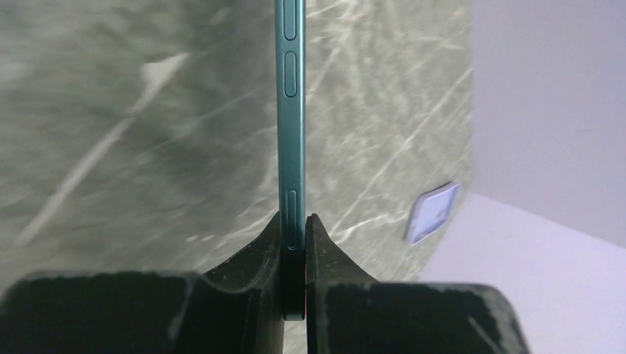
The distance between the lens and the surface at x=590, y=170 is 44.3cm.
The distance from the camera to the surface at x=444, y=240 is 67.2cm.
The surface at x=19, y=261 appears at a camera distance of 12.2cm.
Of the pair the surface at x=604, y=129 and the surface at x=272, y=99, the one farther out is the surface at x=604, y=129.
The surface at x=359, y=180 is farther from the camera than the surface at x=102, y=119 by 17.4cm.
